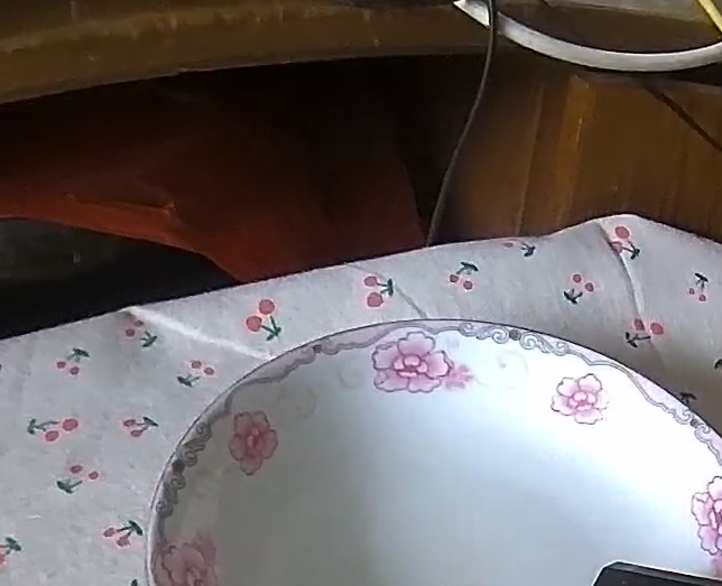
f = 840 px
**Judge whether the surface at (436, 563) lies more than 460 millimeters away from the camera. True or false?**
False

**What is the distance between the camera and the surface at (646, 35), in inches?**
I'd estimate 13.1 inches.

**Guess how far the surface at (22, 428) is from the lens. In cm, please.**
It's 28.6 centimeters away.

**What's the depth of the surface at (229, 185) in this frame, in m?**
Roughly 0.384 meters.

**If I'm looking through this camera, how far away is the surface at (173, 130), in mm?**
390 millimeters.

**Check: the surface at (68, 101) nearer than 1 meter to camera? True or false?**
True

